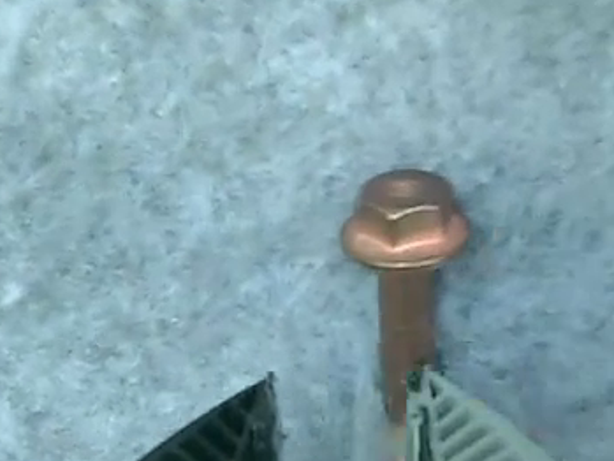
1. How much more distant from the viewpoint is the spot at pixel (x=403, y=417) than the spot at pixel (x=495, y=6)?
About 2.9 centimetres.
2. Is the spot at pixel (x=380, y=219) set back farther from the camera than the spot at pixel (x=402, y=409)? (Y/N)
N
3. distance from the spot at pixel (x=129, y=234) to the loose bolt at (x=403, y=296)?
Best guess: 4.9 centimetres.
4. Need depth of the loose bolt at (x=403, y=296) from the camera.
About 13.4 centimetres from the camera.
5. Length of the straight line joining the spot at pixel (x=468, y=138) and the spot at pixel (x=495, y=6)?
Roughly 2.0 centimetres.
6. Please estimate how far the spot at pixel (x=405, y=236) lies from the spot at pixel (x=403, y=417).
Looks like 4.3 centimetres.
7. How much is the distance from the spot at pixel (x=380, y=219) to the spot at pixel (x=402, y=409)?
The distance is about 4.3 centimetres.
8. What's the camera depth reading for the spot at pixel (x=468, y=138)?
12.8 centimetres, roughly.
